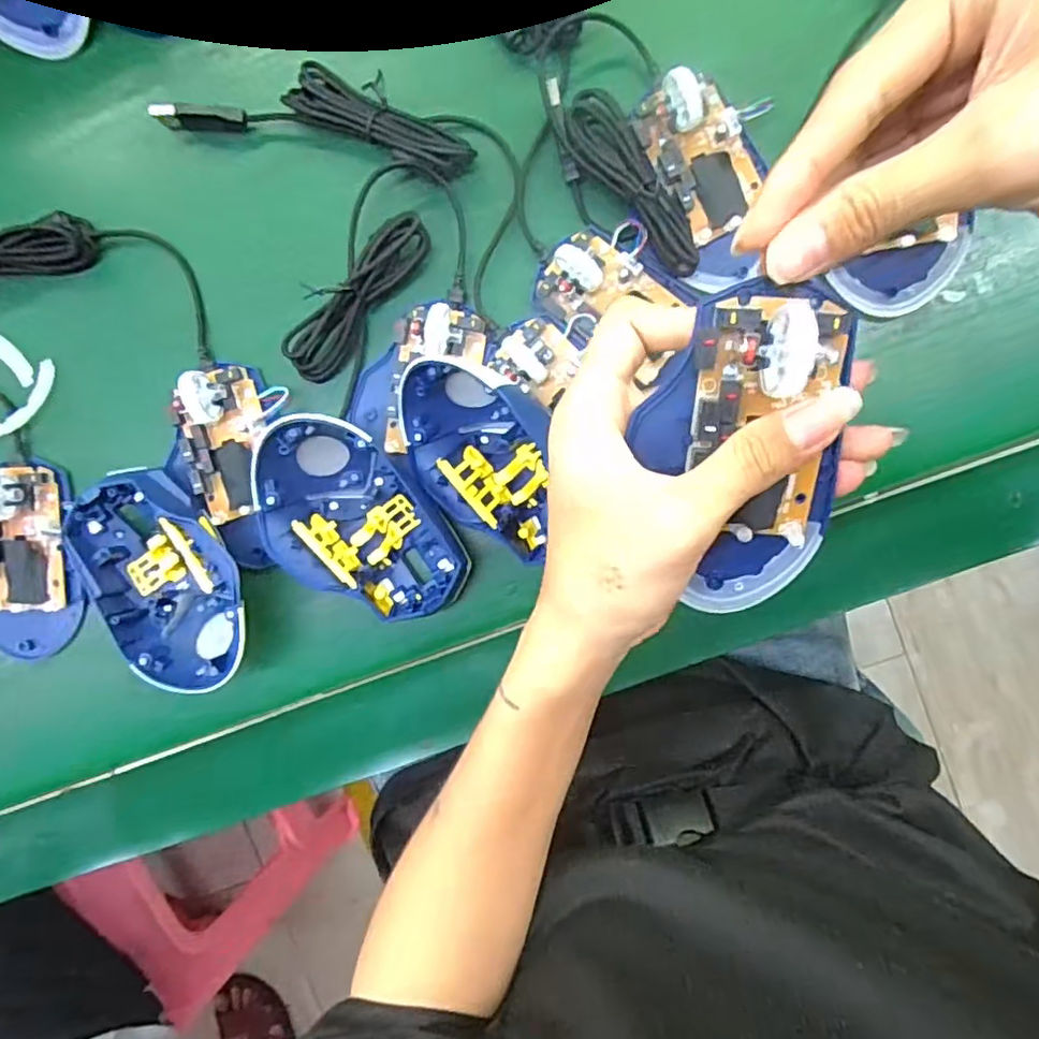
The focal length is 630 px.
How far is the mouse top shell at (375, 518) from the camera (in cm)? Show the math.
Endpoints: (262, 431), (433, 614)
True size ≈ 12.8 cm
Apparent size = sqrt((433 - 262)^2 + (614 - 431)^2) = 250 px
Distance = focal length * true size / apparent size = 630 * 12.8 / 250 = 32.3 cm
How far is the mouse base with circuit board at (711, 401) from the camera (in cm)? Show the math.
Endpoints: (756, 278), (711, 614)
True size ≈ 11.4 cm
Apparent size = sqrt((756 - 711)^2 + (614 - 278)^2) = 339 px
Distance = focal length * true size / apparent size = 630 * 11.4 / 339 = 21.2 cm
